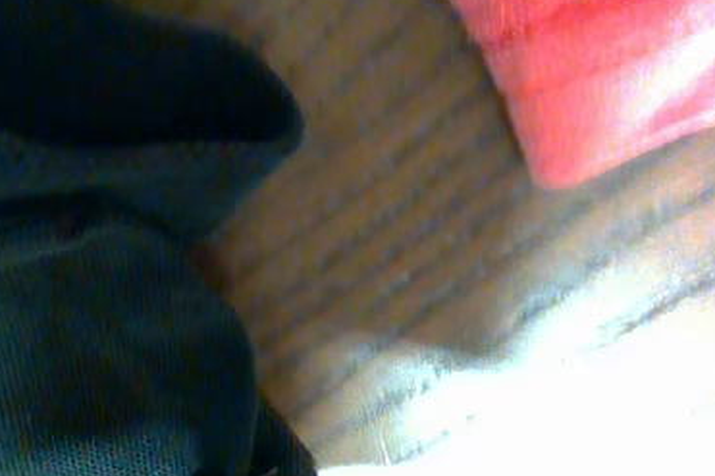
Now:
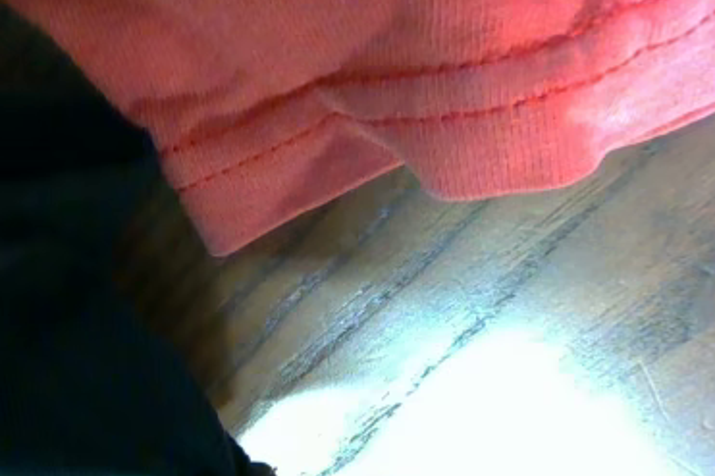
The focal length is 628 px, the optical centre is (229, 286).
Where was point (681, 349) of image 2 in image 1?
out of view
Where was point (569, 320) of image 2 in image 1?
out of view
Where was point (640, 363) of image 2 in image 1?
out of view
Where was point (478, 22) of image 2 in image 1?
out of view
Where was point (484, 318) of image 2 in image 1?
out of view
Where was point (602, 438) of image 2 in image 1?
out of view
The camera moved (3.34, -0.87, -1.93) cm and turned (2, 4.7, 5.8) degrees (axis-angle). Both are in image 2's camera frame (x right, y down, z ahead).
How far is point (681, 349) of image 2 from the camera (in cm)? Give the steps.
Same point in image 1: out of view, so can't triangulate
Depth ~ 10.1 cm
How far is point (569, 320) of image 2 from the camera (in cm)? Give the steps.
Same point in image 1: out of view, so can't triangulate
Depth ~ 10.1 cm
